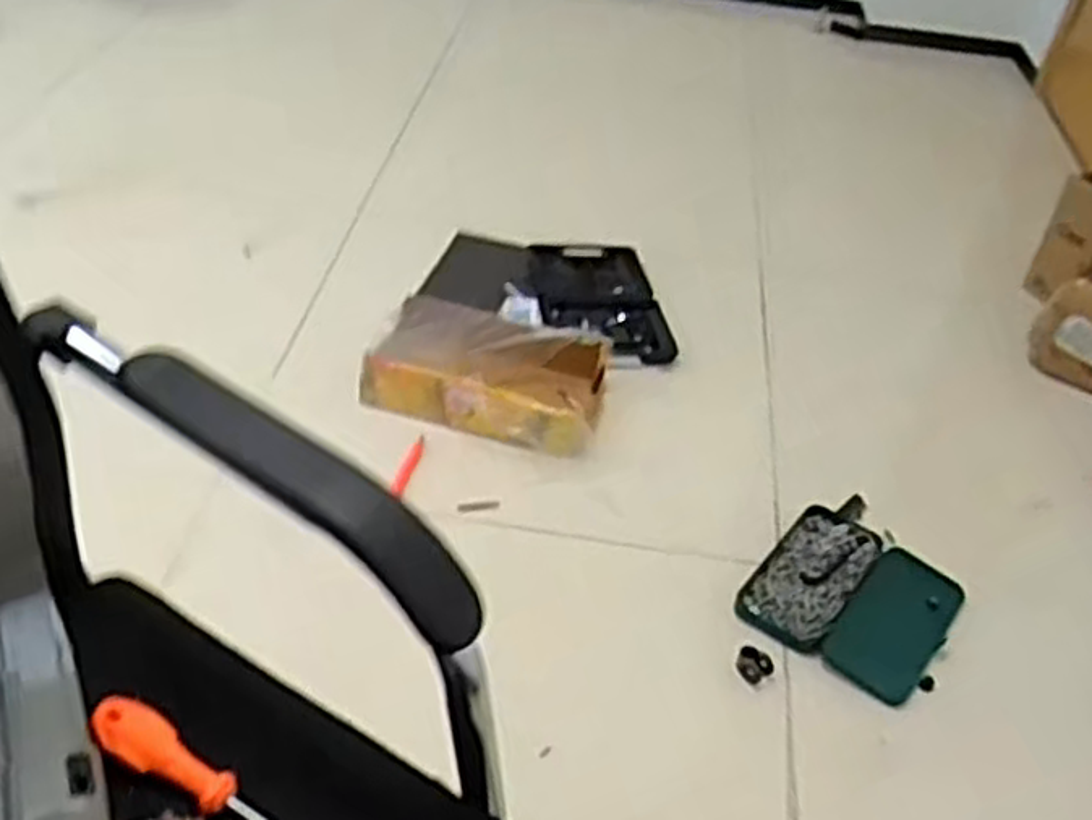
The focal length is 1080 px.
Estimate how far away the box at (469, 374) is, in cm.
171.0
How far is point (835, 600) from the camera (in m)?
1.45
